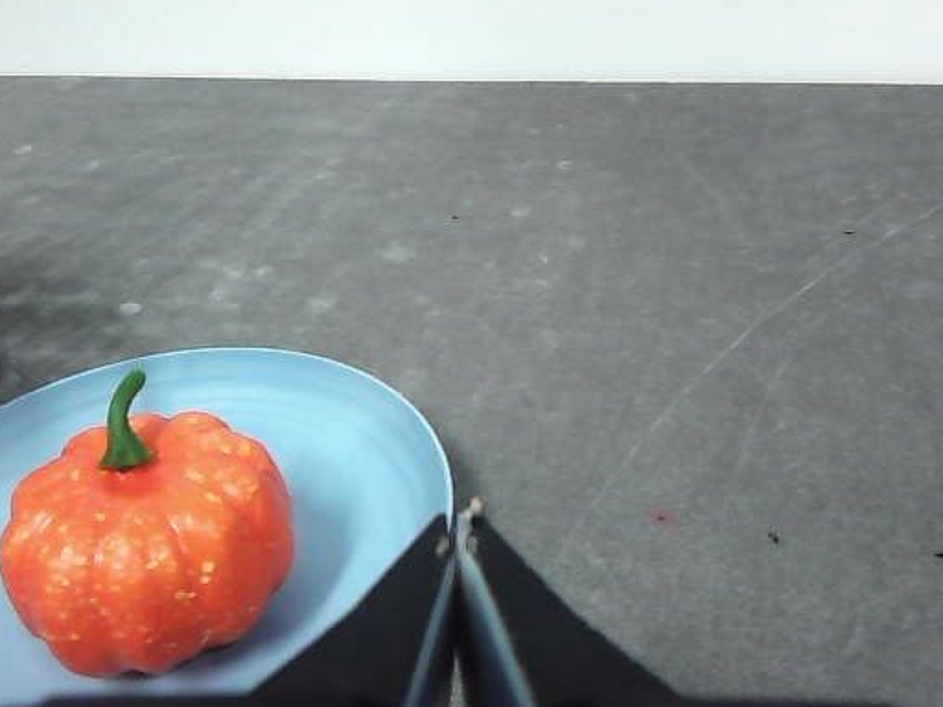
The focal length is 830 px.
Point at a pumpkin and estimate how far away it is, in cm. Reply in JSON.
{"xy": [146, 540], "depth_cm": 22.3}
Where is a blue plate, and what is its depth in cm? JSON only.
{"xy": [354, 442], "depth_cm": 32.6}
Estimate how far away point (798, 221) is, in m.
0.478
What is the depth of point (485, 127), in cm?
64.3
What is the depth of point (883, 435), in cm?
32.2
